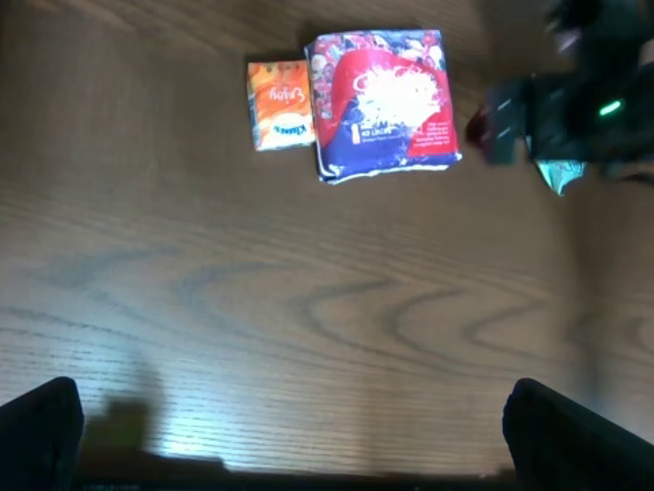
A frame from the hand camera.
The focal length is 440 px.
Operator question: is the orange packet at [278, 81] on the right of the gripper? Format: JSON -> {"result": false}
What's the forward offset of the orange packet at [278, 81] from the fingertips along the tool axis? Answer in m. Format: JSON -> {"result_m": 0.343}
